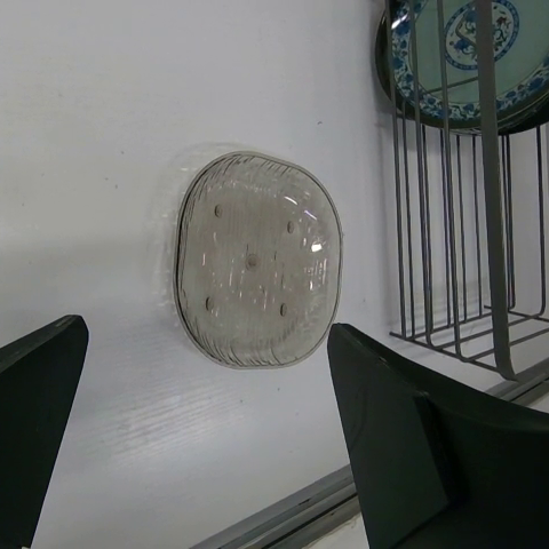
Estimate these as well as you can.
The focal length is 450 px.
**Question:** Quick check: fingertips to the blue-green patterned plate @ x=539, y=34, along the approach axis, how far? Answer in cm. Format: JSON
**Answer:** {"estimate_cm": 26.8}

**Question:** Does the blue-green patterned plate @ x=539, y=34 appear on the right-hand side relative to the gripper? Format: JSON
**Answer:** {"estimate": true}

